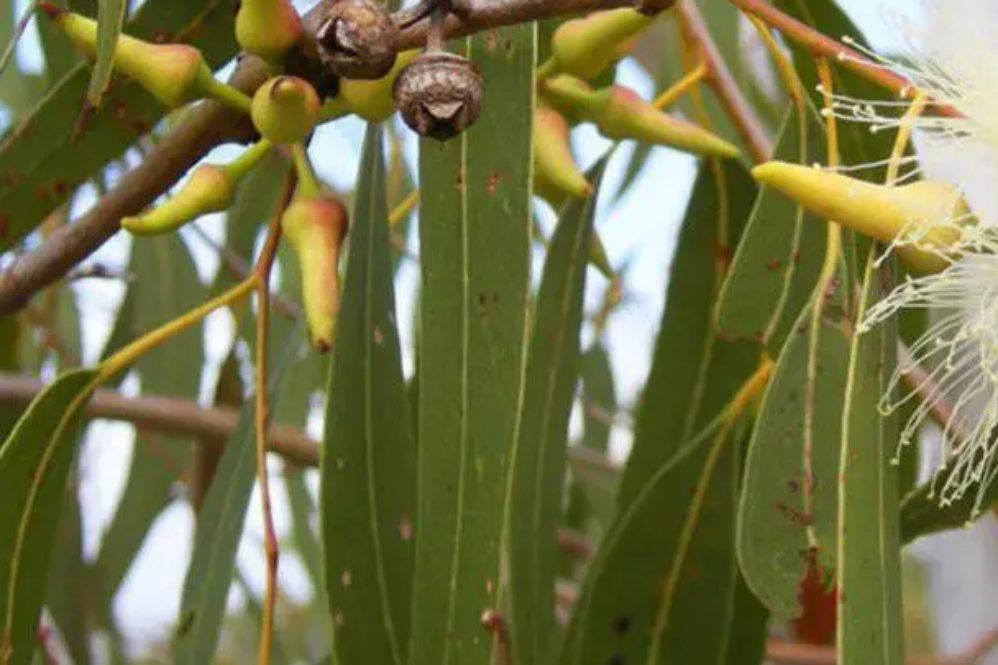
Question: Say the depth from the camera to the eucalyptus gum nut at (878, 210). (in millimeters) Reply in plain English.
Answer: Relative to the camera, the eucalyptus gum nut at (878, 210) sits at a depth of 220 millimeters.

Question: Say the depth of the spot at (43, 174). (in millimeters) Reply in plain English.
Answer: Relative to the camera, the spot at (43, 174) sits at a depth of 269 millimeters.

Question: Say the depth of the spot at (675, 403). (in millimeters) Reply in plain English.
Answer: Relative to the camera, the spot at (675, 403) sits at a depth of 315 millimeters.

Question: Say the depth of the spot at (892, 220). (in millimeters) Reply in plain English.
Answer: Relative to the camera, the spot at (892, 220) sits at a depth of 221 millimeters.

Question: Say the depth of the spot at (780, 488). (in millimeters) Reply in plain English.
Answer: Relative to the camera, the spot at (780, 488) sits at a depth of 246 millimeters.

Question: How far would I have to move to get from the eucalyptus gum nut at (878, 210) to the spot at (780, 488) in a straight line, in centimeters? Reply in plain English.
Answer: As the crow flies, the eucalyptus gum nut at (878, 210) to the spot at (780, 488) is 3.8 centimeters.

